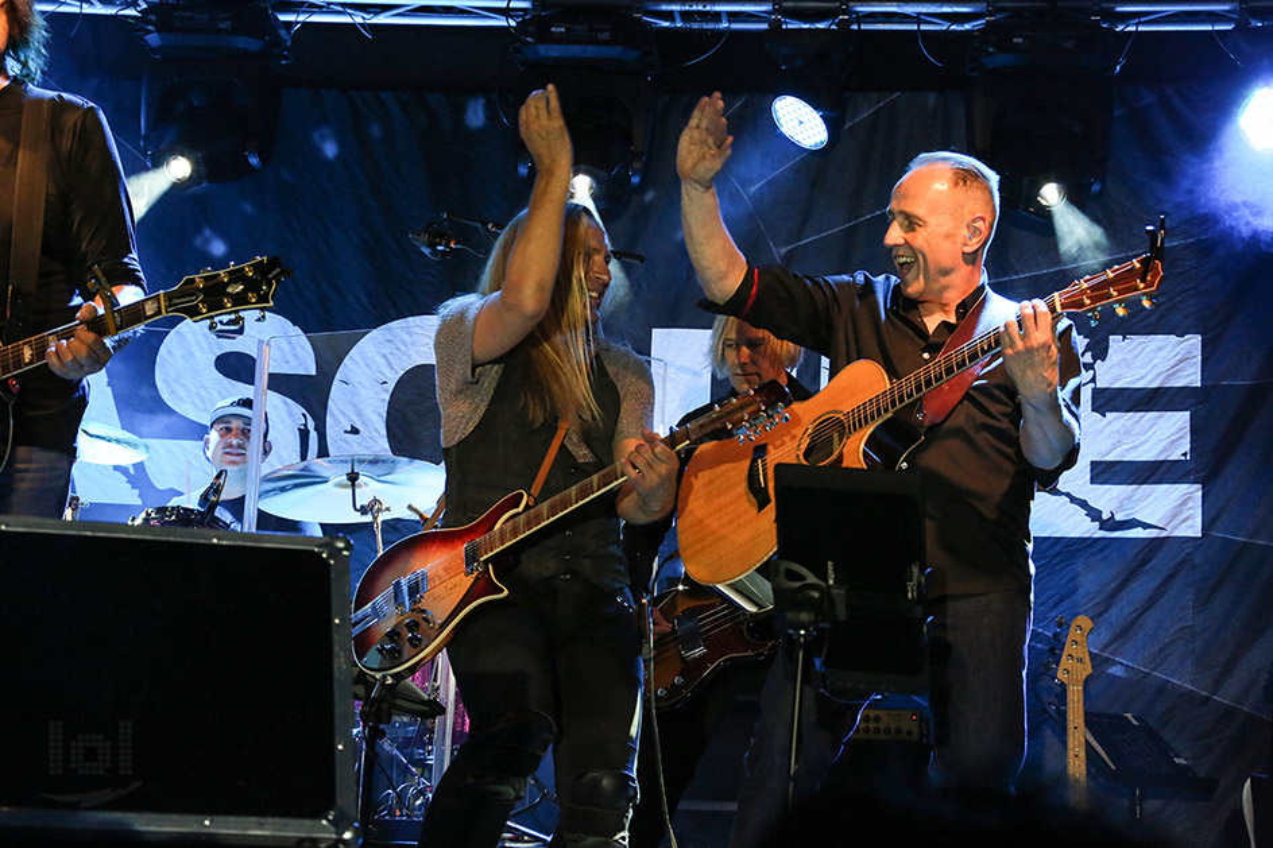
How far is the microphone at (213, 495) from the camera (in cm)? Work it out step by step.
Edge pixels: (225, 470), (204, 520)
Real span across the line of sight ≈ 26.6 cm
Apparent span = √((225 − 204)² + (520 − 470)²) = 54 px
Focal length ≈ 1280 px
Distance from the camera = focal length × real span ÷ apparent span = 1280 × 26.6 ÷ 54 = 630.5 cm
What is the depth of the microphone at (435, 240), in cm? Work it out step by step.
Edge pixels: (414, 244), (447, 223)
Real span across the line of sight ≈ 19.0 cm
Apparent span = √((447 − 414)² + (244 − 223)²) = 39 px
Distance from the camera = focal length × real span ÷ apparent span = 1280 × 19.0 ÷ 39 = 623.6 cm
